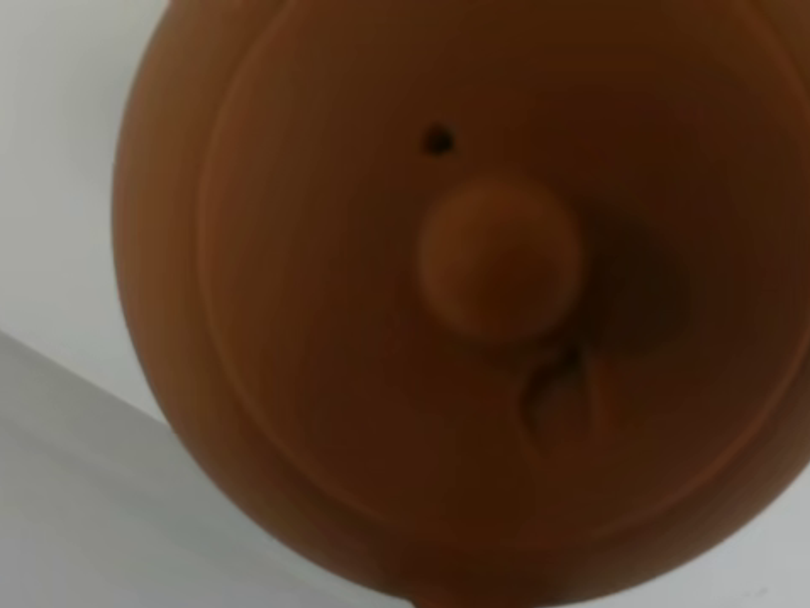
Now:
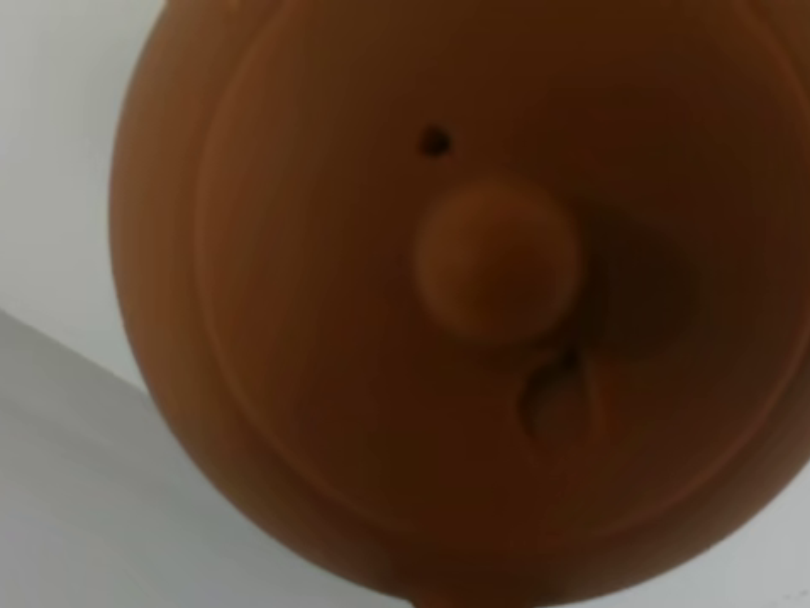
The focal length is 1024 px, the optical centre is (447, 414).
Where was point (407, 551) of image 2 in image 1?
moved
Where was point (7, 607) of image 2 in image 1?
out of view
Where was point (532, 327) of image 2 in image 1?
moved
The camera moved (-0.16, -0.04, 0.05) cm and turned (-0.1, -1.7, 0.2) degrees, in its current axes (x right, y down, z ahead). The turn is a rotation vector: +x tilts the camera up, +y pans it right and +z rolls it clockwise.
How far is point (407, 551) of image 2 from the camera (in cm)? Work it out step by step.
In image 1: it moved, so can't triangulate
Estimated depth ≈ 9.8 cm
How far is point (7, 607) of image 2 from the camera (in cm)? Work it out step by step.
In image 1: out of view, so can't triangulate
Estimated depth ≈ 36.7 cm
